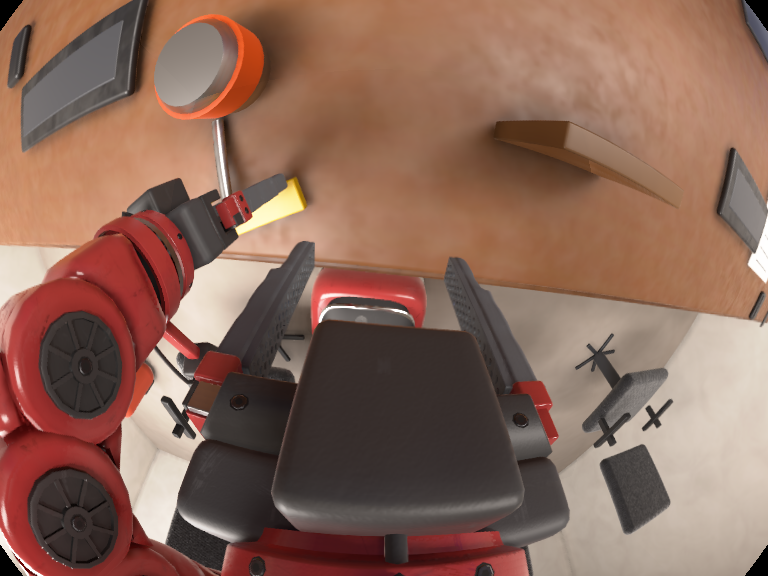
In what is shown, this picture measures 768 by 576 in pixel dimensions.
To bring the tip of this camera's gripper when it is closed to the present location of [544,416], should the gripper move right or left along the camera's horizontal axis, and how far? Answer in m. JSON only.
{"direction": "right", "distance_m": 0.052}

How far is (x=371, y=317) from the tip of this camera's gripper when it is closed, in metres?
0.809

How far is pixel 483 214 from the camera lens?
29.0 centimetres

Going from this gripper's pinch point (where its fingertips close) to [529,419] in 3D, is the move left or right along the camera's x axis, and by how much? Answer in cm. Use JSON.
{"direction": "right", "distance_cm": 3.8}

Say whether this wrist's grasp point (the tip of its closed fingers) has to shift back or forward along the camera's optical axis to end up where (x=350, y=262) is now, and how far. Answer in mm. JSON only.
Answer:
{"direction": "forward", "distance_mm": 155}

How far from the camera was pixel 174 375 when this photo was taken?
164.2 centimetres

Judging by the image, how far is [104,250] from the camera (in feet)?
0.243

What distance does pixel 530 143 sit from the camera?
6.92 inches

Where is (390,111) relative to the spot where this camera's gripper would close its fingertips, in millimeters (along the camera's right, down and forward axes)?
(8, -156, 67)

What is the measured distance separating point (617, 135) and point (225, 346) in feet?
1.404

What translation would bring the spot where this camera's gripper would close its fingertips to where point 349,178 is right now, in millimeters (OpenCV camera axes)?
(-34, -97, 103)

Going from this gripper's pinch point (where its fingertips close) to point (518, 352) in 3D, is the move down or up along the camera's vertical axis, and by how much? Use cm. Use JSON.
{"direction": "down", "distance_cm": 4.1}

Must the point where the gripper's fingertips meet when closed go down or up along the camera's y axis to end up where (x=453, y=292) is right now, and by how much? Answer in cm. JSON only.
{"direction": "down", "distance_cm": 1.9}

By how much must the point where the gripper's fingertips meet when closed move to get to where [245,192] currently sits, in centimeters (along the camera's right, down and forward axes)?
(-9.7, -5.1, 0.5)

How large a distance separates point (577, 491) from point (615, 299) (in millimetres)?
4053

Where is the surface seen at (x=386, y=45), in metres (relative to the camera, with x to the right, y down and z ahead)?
(0.002, -0.234, 0.197)

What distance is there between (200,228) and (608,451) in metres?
4.005

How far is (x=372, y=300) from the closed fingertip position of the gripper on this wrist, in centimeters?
80.8

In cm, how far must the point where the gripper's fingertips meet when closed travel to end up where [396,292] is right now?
81.5

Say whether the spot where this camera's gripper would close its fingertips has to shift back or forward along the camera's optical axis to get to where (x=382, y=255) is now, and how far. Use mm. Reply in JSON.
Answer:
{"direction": "forward", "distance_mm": 149}
